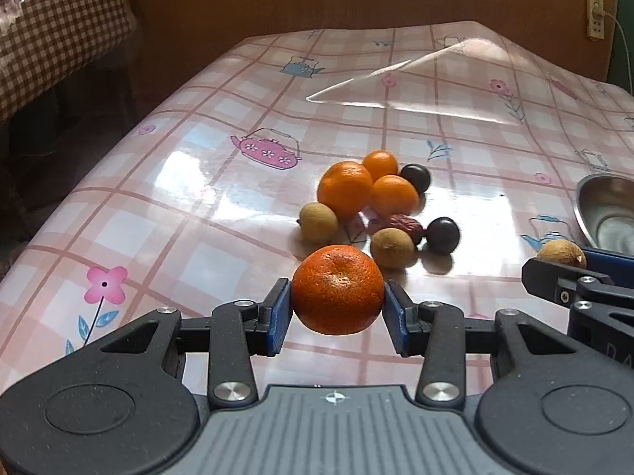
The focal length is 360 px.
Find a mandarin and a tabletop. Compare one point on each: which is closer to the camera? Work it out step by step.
Mandarin: at (338, 289), depth ≈ 11.9 cm
Tabletop: at (179, 197), depth ≈ 21.8 cm
Compare the depths: 11.9 < 21.8
Answer: mandarin
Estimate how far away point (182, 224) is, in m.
0.201
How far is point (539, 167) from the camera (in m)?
0.283
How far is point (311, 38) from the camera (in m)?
0.452
